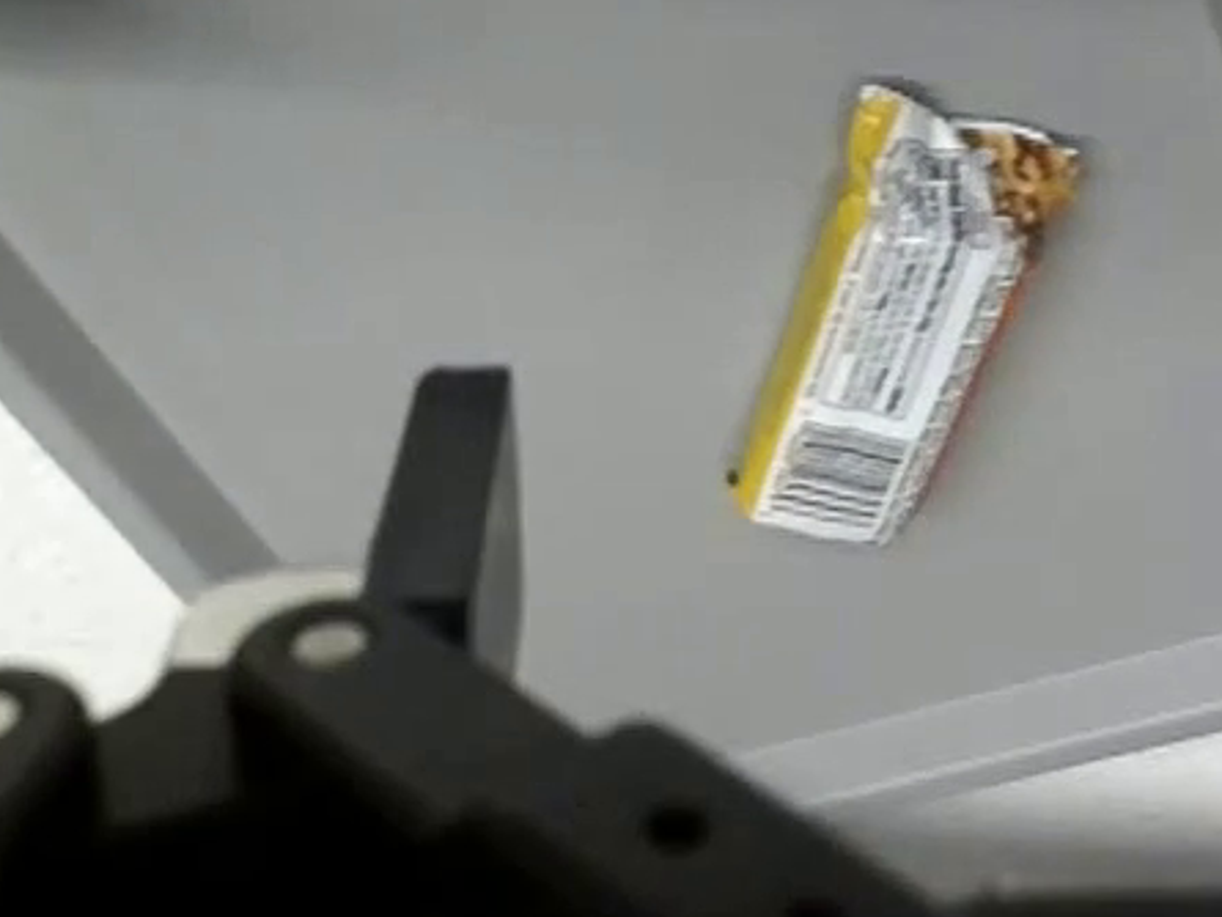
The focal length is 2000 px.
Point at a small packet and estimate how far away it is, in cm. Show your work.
Pixel: (959, 182)
Edges: (798, 294), (986, 355)
Size in the image = √((986 − 798)² + (355 − 294)²) = 198 px
Actual size ≈ 4.2 cm
Depth = focal length × actual size / size in the image = 2000 × 4.2 / 198 = 42.4 cm
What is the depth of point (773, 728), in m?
0.557
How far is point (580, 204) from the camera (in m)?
0.443
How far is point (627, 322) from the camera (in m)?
0.464
